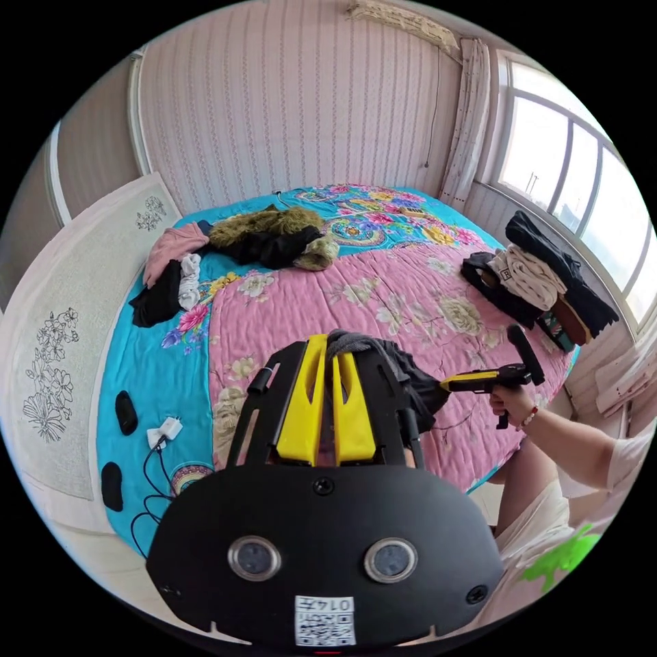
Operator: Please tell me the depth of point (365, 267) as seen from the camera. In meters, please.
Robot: About 0.639 meters
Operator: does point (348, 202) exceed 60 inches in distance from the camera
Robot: No
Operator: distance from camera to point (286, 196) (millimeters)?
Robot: About 1149 millimeters
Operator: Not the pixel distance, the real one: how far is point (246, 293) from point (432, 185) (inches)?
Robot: About 83.2 inches
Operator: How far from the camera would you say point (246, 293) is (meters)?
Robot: About 0.564 meters
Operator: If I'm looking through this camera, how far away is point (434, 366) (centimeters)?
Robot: About 43.5 centimeters
